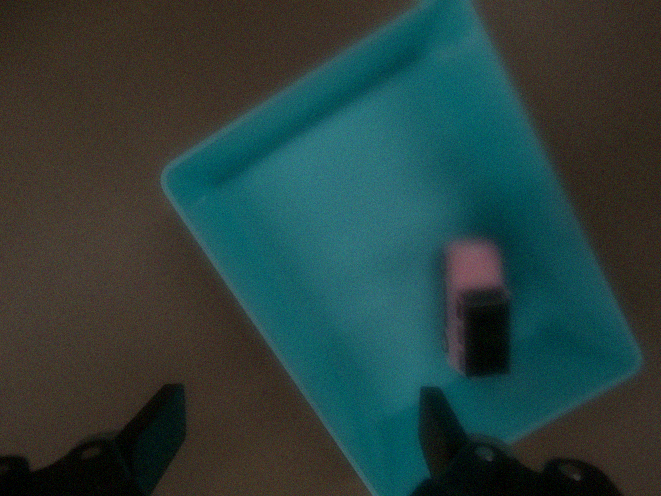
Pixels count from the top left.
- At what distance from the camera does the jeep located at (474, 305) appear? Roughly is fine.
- Approx. 33 centimeters
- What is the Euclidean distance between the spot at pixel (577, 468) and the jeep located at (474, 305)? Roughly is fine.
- Approx. 24 centimeters
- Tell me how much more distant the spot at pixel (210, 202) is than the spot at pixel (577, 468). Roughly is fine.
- Approx. 23 centimeters
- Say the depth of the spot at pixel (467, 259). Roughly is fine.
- Approx. 35 centimeters
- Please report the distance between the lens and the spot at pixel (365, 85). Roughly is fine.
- Approx. 35 centimeters
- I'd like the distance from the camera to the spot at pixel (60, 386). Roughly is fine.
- Approx. 42 centimeters
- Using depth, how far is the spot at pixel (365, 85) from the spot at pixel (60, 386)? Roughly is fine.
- Approx. 44 centimeters
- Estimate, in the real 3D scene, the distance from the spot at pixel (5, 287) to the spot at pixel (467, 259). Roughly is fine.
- Approx. 44 centimeters
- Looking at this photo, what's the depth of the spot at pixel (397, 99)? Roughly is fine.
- Approx. 36 centimeters
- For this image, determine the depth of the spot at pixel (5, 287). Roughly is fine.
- Approx. 39 centimeters
